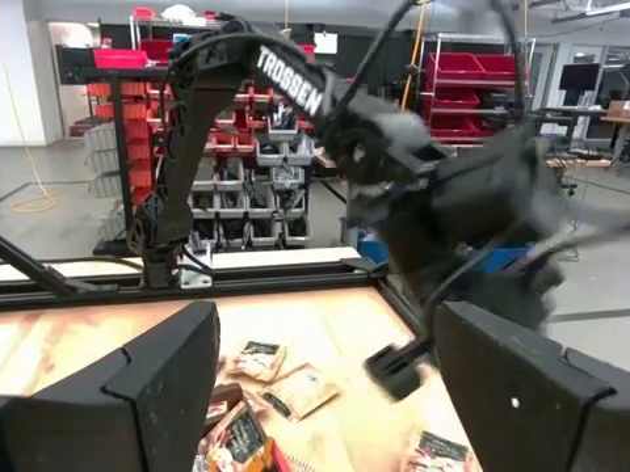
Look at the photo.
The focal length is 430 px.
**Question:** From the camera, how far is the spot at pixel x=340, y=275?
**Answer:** Looking through the camera, the spot at pixel x=340, y=275 is about 745 mm away.

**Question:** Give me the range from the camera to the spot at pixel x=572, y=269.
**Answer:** Along the camera's viewing axis, the spot at pixel x=572, y=269 is 2823 mm out.

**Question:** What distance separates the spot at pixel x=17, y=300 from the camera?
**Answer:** The spot at pixel x=17, y=300 is at a depth of 604 mm.

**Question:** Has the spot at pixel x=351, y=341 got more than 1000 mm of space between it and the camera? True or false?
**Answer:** False.

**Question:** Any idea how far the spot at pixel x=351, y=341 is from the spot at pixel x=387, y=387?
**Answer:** Measured point to point, the spot at pixel x=351, y=341 and the spot at pixel x=387, y=387 are 237 mm apart.

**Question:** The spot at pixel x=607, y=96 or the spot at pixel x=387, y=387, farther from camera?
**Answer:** Between the spot at pixel x=607, y=96 and the spot at pixel x=387, y=387, the greater distance from the camera belongs to the spot at pixel x=607, y=96.

